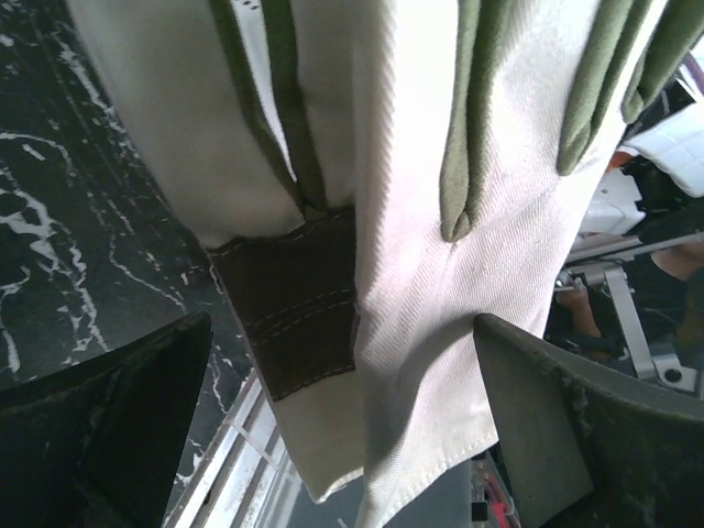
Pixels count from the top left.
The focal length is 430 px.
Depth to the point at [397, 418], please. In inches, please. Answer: 5.2 inches.
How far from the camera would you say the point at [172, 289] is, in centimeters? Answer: 28.9 centimeters.
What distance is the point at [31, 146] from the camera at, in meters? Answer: 0.231 meters.
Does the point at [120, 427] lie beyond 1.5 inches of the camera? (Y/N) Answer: Y.
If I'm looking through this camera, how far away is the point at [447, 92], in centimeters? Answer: 8.6 centimeters.
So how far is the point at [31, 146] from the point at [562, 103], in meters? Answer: 0.257 meters.
